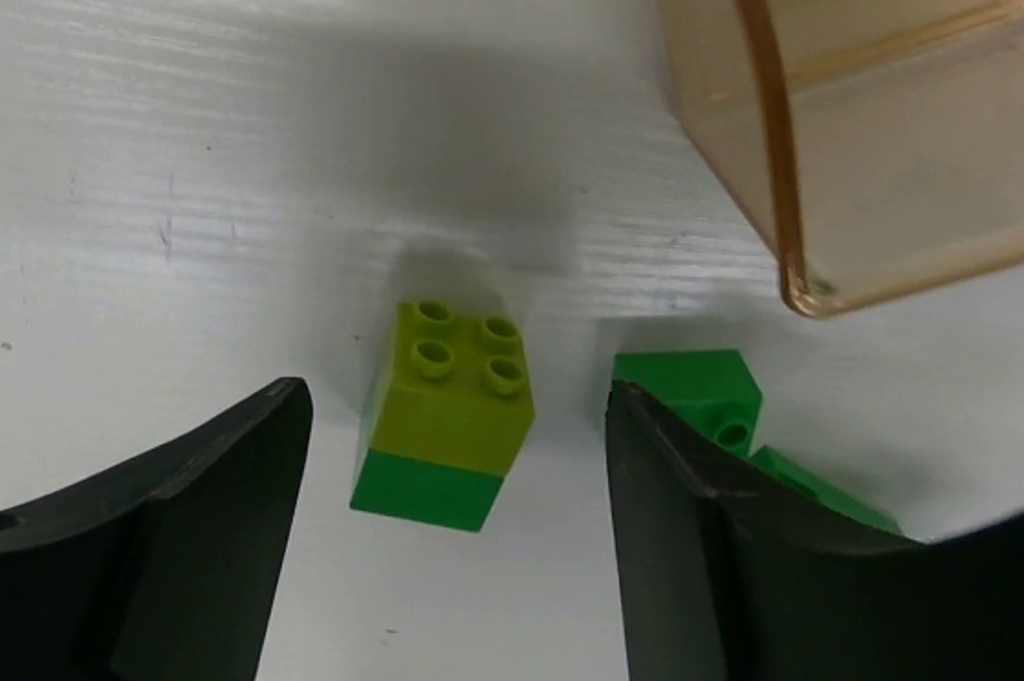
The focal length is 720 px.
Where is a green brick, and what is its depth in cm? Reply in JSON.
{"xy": [396, 486], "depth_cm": 16.1}
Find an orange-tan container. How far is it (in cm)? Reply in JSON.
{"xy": [865, 74], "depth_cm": 14.5}
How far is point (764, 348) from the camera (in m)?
0.18
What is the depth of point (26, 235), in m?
0.16
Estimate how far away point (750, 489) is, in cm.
8.8
